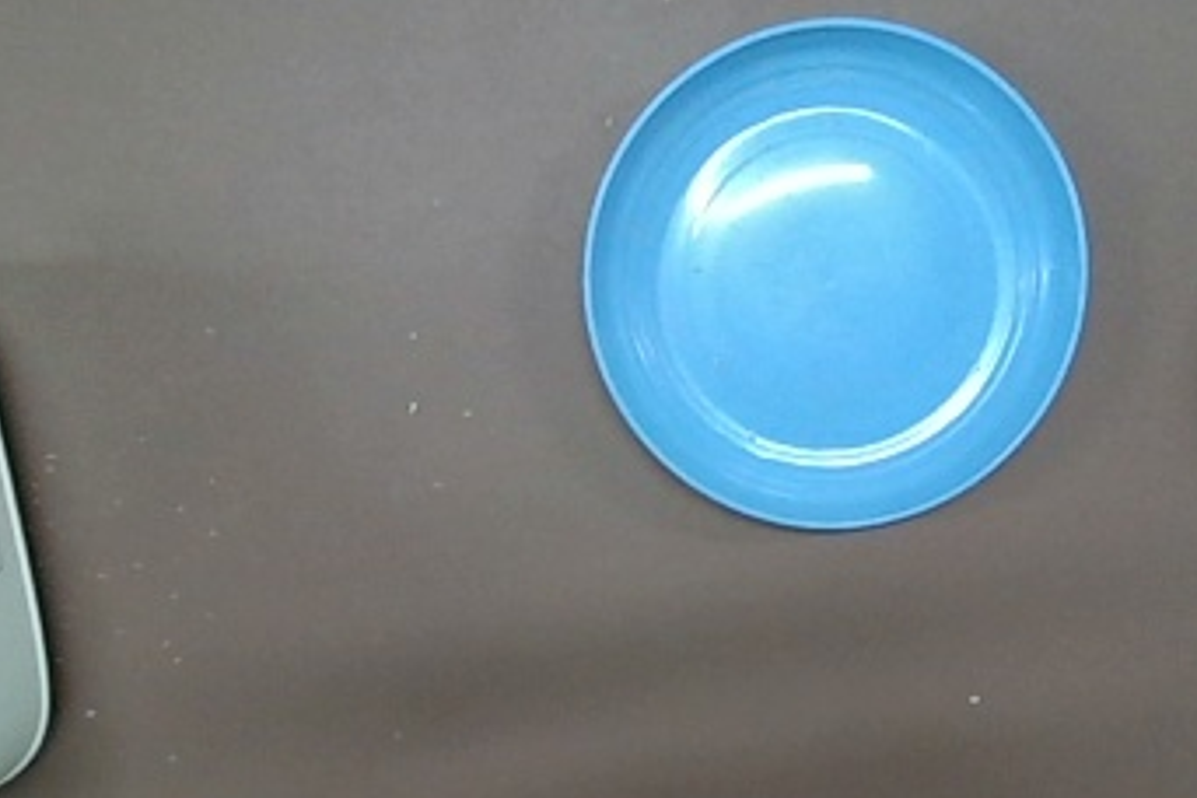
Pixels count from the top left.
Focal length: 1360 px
Across, is the blue plate bigger than 40 cm?
Answer:
No.
Please report the distance between the lens and the blue plate.
Answer:
55.1 cm.
